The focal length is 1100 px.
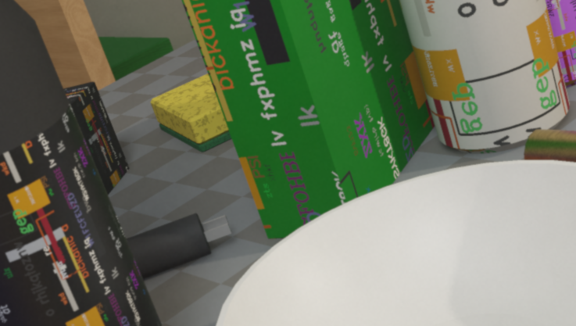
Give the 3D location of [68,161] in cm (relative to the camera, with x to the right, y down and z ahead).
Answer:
(-8.6, -0.1, 42.9)

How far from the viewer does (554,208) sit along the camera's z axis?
48.3cm

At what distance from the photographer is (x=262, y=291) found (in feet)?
1.570

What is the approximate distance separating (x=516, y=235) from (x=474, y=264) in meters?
0.023

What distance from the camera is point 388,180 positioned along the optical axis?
64.1cm

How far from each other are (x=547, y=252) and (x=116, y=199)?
14.61 inches

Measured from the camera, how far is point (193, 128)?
2.608ft

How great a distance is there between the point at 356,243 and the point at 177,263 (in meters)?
0.155

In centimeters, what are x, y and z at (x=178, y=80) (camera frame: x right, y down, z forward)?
(-10.0, -7.6, 100.4)

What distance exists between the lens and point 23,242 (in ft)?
1.376

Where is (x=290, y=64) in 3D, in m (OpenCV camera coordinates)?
(0.001, -0.051, 0.568)

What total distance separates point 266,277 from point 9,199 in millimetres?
124

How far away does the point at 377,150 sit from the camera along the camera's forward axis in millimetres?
631

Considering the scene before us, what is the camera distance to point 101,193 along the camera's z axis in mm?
449

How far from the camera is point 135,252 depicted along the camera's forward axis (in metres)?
0.622

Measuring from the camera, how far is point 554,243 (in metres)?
0.480

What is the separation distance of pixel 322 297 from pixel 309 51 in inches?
5.63
